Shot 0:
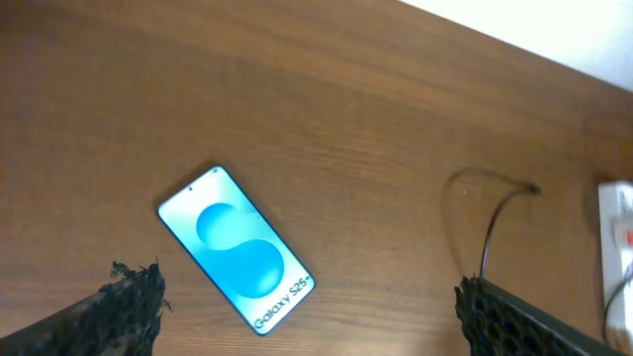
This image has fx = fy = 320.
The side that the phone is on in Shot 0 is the left.
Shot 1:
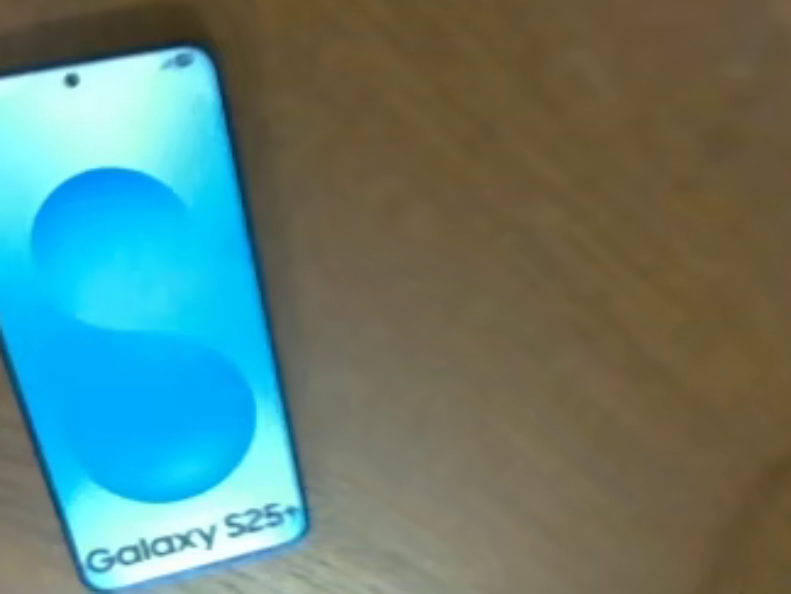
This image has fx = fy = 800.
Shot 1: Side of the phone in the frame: left.
